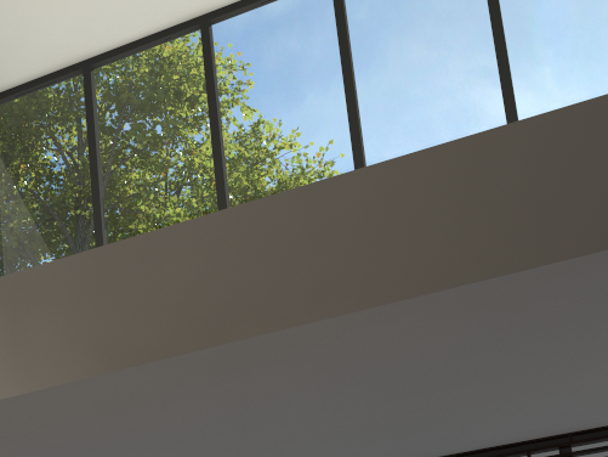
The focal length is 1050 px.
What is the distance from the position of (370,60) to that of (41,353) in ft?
11.2

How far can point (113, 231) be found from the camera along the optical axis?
6915 mm

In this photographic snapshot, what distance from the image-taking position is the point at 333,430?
15.9ft

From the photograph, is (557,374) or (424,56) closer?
(557,374)

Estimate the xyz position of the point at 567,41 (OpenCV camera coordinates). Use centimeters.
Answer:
(141, -95, 634)

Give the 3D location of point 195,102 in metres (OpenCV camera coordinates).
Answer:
(-0.69, -0.77, 7.06)

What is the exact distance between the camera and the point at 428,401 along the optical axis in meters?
4.61

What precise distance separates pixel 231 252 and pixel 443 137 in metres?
2.81

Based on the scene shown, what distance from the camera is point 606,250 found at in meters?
3.38

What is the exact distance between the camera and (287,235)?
3770mm

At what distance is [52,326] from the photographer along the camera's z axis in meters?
3.96

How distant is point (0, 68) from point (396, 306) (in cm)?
469

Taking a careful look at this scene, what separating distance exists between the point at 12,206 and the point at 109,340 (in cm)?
370

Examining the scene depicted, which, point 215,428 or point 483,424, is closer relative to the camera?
point 215,428

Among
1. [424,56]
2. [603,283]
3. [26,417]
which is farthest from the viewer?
[424,56]

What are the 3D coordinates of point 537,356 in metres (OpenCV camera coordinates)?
(0.91, 0.50, 4.22)

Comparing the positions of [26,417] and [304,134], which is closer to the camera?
[26,417]

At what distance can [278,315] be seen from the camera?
3.66m

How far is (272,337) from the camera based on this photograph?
12.1 feet

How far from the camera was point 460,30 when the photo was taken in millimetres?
6596

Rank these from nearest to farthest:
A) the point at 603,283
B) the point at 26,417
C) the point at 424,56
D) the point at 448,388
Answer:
the point at 603,283 < the point at 26,417 < the point at 448,388 < the point at 424,56

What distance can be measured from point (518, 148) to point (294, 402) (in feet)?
4.67

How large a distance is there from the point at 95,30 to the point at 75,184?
0.95 metres
